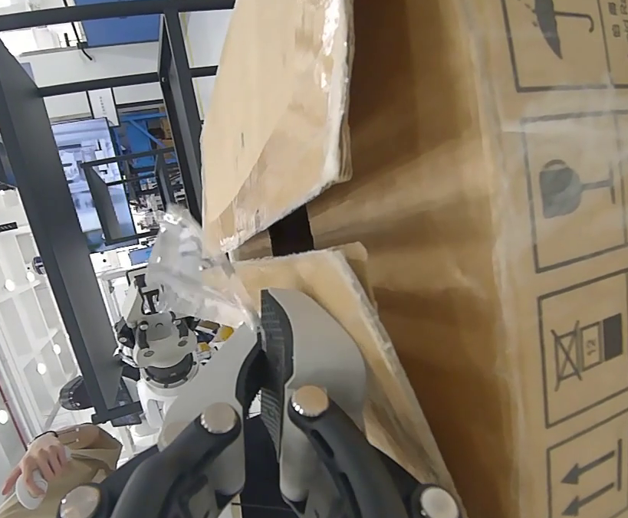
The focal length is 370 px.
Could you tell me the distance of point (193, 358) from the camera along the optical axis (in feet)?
1.428

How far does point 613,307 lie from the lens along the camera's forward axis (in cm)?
9.2

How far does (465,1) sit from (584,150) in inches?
1.64

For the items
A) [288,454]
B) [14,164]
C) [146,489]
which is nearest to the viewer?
[146,489]

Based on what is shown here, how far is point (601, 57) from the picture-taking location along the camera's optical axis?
0.287 ft

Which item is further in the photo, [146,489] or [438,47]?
[438,47]

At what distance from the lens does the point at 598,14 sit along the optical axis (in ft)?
0.285

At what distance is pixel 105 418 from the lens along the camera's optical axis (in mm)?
691

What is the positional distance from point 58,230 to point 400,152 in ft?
2.536

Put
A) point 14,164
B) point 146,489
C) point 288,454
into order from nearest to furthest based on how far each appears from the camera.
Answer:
point 146,489 < point 288,454 < point 14,164

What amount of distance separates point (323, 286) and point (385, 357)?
0.026 meters

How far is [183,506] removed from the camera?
0.205 feet

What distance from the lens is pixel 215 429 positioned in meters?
0.073

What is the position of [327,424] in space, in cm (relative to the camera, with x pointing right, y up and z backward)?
(0.3, -3.5, -7.5)

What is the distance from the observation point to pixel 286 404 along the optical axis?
0.268ft

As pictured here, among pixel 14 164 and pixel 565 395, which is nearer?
pixel 565 395

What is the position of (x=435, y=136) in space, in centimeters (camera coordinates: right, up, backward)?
(2.8, 2.8, -8.9)

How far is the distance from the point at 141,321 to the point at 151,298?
29 millimetres

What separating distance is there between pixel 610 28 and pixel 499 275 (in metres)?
0.064

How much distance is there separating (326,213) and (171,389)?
1.247 feet

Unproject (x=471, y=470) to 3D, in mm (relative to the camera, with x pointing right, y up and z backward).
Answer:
(43, -57, -98)

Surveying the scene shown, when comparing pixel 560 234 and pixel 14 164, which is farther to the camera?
pixel 14 164

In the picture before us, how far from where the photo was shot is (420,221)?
10.0cm
